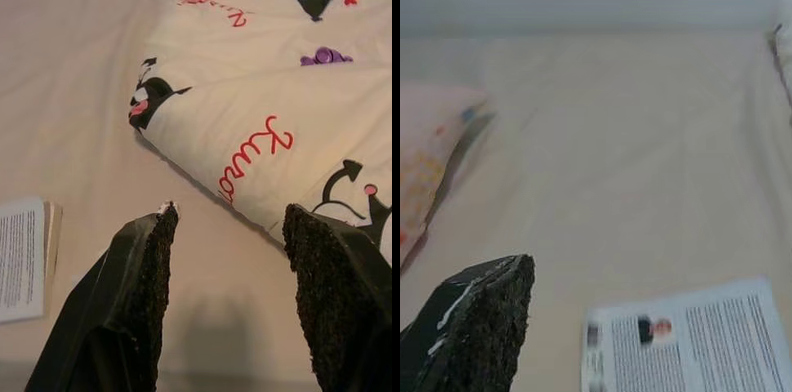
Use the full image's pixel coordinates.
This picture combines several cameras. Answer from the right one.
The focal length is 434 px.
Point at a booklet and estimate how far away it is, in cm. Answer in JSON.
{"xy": [694, 364], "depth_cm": 40.6}
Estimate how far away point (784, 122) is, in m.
0.666
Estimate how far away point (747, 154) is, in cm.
62.6
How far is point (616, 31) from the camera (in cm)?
94.9
